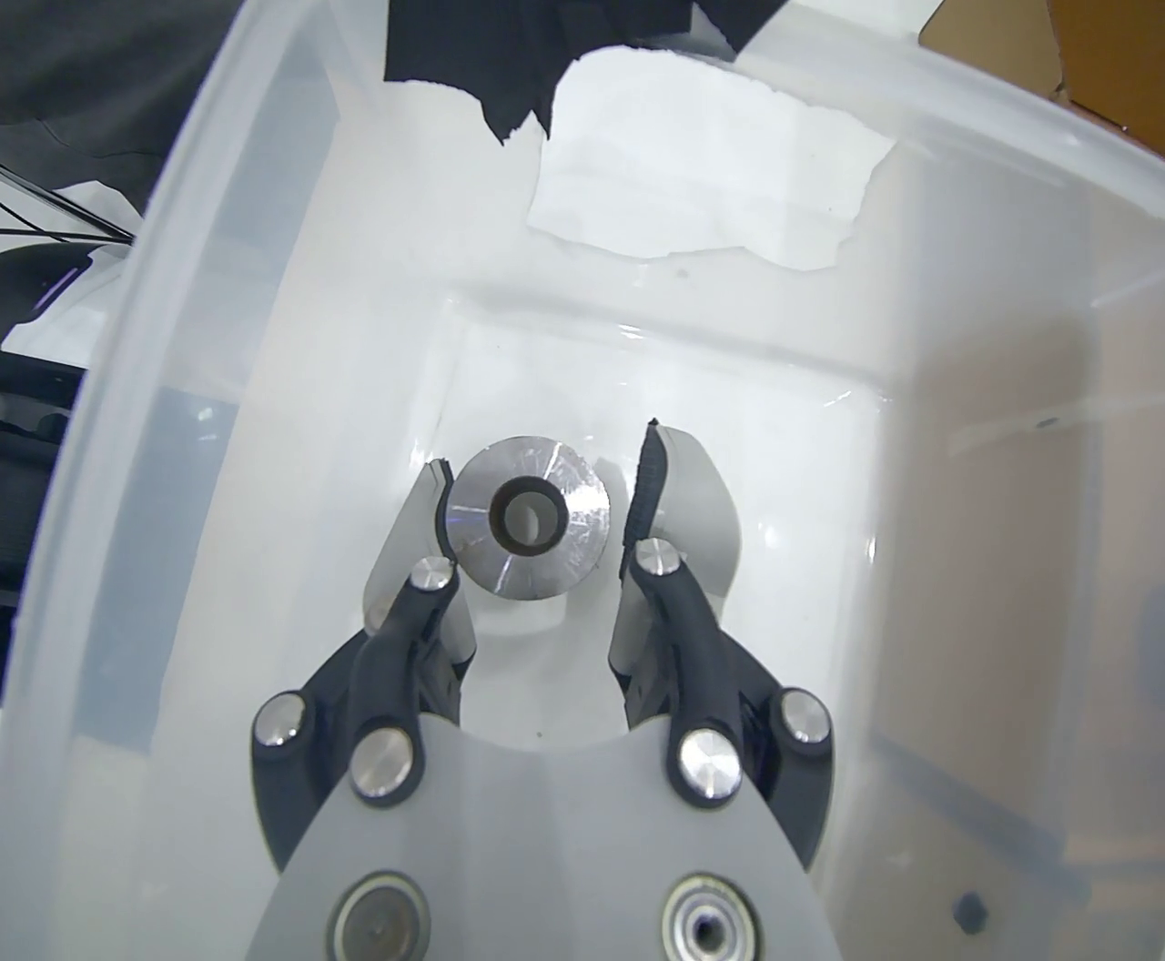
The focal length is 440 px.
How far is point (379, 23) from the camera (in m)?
0.07
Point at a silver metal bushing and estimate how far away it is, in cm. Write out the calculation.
Pixel: (575, 536)
Edges: (469, 461), (585, 576)
Size in pixels = √((585 − 469)² + (576 − 461)²) = 163 px
Real size ≈ 3.8 cm
Distance = focal length × real size / size in pixels = 440 × 3.8 / 163 = 10.3 cm
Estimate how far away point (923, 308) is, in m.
0.12
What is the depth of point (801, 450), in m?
0.16
